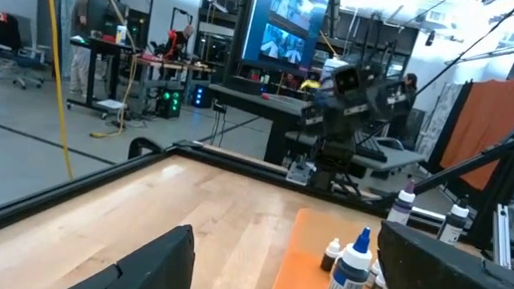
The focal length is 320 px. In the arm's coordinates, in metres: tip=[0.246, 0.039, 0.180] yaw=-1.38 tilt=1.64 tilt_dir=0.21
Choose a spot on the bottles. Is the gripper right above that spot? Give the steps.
Bottles: pixel (356, 282)
Going straight down, the gripper lands: below the image
Error right in the image ≈ 0.125 m
Error up in the image ≈ 0.184 m
Image right, in the arm's axes = (cos(yaw), sin(yaw)) = (cos(-1.38), sin(-1.38)) = (0.190, -0.982)
Image up, in the arm's axes = (-sin(yaw), cos(yaw)) = (0.982, 0.190)
Move = error right × image right + error up × image up = 0.125 × (0.190, -0.982) + 0.184 × (0.982, 0.190) = (0.204, -0.088) m
Goal = tip + move = (0.246, 0.039) + (0.204, -0.088) = (0.450, -0.049) m
Length of the move = √(0.204² + (-0.088)²) = 0.222 m
Lined up (within 0.02 m)? 0.222 ≥ 0.02, so no
